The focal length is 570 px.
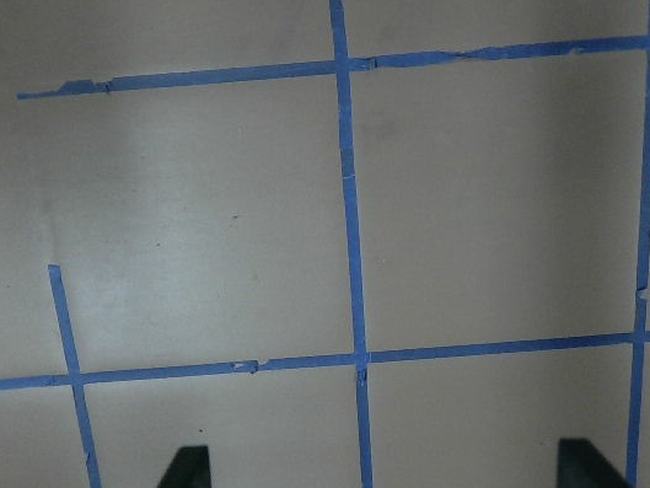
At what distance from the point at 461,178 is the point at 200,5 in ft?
0.78

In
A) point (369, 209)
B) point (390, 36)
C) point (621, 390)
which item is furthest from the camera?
point (621, 390)

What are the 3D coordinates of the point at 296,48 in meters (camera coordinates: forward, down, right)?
(0.435, -0.148, -0.021)

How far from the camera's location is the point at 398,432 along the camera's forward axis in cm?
50.2

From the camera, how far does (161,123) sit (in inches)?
17.68

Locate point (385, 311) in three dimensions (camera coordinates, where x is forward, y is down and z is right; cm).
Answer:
(47.8, 5.7, 5.1)

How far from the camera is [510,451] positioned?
1.655 ft

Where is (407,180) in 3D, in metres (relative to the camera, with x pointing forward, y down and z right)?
(0.454, -0.051, 0.066)

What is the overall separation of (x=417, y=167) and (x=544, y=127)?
10.4 centimetres

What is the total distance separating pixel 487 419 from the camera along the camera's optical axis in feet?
1.63

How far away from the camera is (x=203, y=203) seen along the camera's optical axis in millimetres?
462

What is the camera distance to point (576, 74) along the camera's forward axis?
1.426ft

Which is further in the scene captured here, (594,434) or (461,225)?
(594,434)

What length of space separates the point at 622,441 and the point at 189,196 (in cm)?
43.2

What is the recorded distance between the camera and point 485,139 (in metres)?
0.45

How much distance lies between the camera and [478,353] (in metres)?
0.48

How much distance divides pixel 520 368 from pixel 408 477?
0.463 ft

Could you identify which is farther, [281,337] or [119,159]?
[281,337]

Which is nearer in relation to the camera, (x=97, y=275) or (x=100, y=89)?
(x=100, y=89)

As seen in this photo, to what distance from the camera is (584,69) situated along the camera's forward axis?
43.4 centimetres

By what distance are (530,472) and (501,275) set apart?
18.8cm

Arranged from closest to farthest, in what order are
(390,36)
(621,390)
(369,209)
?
(390,36), (369,209), (621,390)

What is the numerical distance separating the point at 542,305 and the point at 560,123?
0.489 feet
